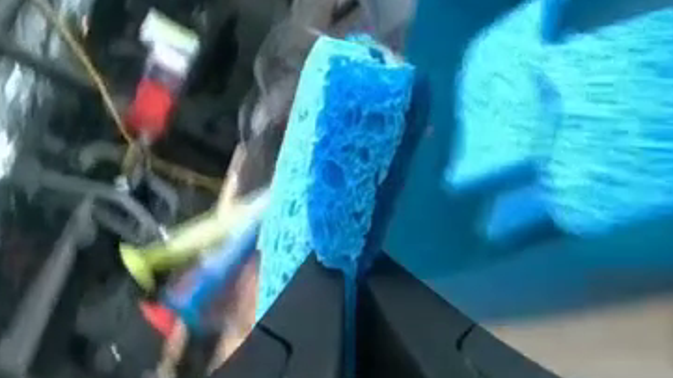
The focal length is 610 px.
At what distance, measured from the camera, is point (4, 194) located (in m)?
3.27

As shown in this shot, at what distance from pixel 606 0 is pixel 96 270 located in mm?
915

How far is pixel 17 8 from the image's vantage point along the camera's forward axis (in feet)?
11.37

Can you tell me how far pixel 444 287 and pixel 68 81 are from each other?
3.71 m

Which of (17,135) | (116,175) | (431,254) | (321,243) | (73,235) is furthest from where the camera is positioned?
(17,135)

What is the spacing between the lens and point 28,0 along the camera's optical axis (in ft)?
11.47

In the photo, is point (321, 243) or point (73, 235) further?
point (73, 235)

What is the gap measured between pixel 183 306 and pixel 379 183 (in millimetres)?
274

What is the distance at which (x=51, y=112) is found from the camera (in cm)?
344.6

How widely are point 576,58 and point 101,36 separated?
12.586 ft

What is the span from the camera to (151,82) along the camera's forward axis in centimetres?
227.5

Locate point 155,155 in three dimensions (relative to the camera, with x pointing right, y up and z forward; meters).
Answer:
(-0.832, 0.155, 2.723)

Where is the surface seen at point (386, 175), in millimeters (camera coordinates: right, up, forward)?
(8, 2, 96)

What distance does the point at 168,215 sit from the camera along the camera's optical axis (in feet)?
10.04

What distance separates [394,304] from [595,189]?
0.18 metres

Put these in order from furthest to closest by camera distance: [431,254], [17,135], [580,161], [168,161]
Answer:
[17,135] → [168,161] → [431,254] → [580,161]

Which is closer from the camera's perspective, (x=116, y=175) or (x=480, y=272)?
(x=480, y=272)

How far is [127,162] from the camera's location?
2.90 meters

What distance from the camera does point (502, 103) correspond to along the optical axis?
1.027 ft

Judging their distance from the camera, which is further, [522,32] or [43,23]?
[43,23]

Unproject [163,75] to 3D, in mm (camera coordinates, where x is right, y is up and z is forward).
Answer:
(-672, 440, 2286)

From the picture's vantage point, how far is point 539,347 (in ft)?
0.92

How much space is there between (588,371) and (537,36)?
0.527 ft
